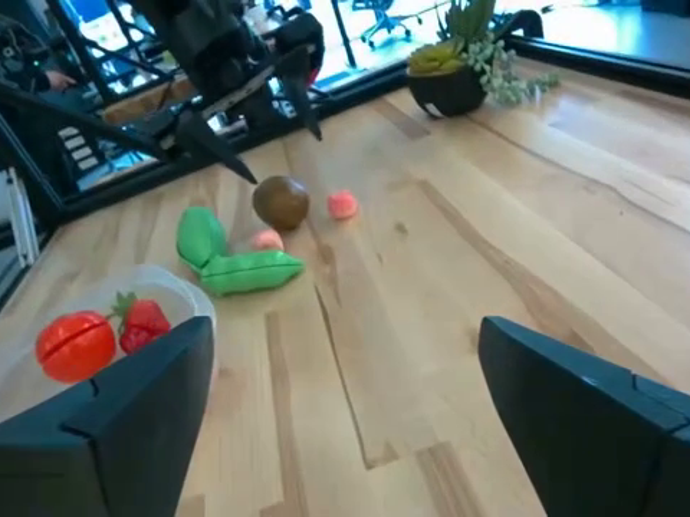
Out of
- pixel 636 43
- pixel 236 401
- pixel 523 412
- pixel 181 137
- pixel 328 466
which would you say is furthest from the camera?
pixel 636 43

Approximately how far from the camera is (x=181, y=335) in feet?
0.301

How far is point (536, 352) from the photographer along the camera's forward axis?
0.089 meters

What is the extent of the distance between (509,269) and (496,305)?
34 millimetres

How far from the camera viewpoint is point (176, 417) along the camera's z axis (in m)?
0.079

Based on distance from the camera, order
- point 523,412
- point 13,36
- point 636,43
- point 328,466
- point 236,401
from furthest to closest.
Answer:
point 636,43
point 13,36
point 236,401
point 328,466
point 523,412

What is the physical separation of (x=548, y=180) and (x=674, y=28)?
11.431ft

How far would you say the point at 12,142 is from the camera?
63.3cm

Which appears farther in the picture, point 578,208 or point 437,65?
point 437,65

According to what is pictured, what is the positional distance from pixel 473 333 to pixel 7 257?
69.1 centimetres

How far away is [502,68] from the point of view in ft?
1.742

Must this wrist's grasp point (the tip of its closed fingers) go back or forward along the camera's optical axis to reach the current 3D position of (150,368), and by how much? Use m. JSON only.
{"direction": "back", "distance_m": 0.035}

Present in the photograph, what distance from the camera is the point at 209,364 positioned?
3.84 inches

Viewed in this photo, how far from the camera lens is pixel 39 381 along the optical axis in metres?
0.366

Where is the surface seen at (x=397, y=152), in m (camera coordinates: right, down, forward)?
(0.057, -0.117, 0.522)

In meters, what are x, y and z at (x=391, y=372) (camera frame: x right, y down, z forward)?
(0.027, 0.066, 0.274)

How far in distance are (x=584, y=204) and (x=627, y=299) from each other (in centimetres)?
10.1

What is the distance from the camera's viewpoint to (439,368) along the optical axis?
26.7 centimetres

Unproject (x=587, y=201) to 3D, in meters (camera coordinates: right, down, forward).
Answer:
(0.175, -0.041, 0.350)

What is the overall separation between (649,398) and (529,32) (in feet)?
2.370

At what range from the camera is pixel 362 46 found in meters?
4.741

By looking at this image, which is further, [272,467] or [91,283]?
[91,283]

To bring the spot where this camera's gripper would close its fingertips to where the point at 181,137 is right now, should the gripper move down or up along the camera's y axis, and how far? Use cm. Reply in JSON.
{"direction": "up", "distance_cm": 12.3}

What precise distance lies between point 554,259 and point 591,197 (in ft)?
0.251

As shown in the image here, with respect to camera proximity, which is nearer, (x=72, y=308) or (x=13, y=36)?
(x=72, y=308)

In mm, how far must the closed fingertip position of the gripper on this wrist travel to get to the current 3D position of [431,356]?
177

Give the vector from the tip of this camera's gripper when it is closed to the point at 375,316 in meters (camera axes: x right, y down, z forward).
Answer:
(0.017, 0.021, 0.208)
